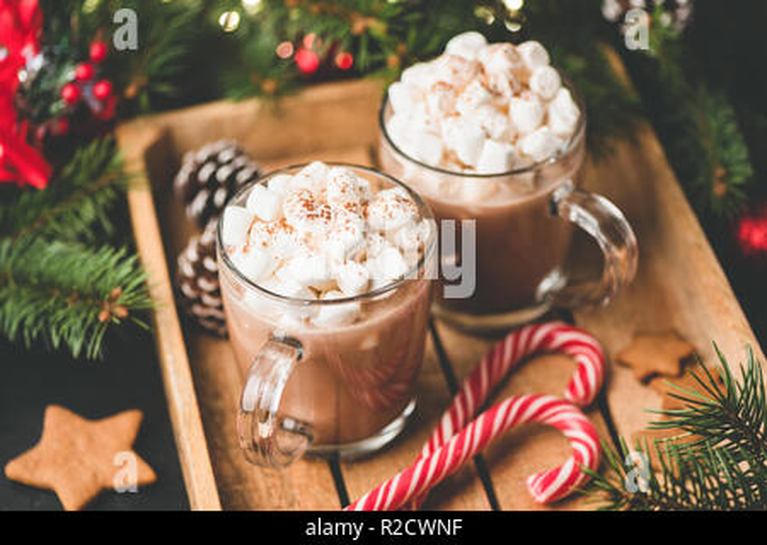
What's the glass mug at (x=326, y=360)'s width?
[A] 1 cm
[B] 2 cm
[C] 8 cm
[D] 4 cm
[C]
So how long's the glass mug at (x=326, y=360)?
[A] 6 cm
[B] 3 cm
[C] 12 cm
[C]
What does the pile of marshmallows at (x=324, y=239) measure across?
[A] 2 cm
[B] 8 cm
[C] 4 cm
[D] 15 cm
[B]
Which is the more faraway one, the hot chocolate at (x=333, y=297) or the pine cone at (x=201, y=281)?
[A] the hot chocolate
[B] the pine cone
[B]
